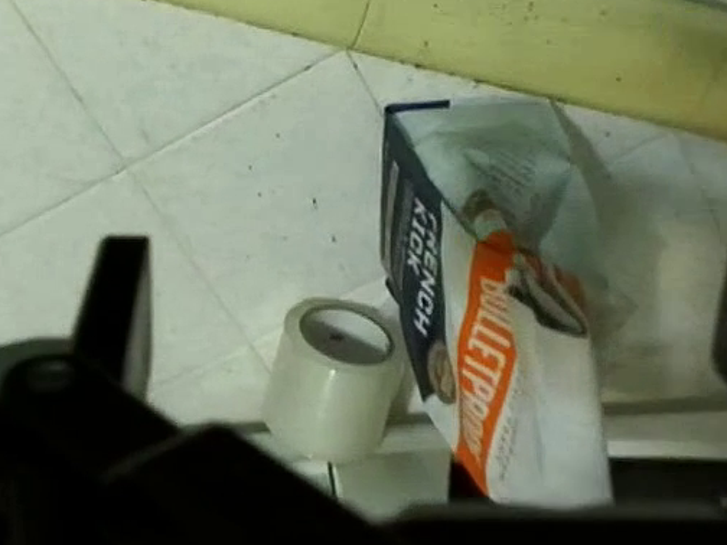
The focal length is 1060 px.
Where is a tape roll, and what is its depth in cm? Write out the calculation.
Location: (331, 381)
Endpoints: (320, 462), (360, 302)
Span in pixels = √((360 - 320)² + (462 - 302)²) = 165 px
True span ≈ 7.6 cm
Depth = focal length × true span / span in pixels = 1060 × 7.6 / 165 = 48.8 cm
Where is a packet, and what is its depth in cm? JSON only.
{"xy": [498, 323], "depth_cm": 36.9}
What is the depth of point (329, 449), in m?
0.490
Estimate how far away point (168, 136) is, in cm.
46.6
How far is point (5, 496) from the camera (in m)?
0.113
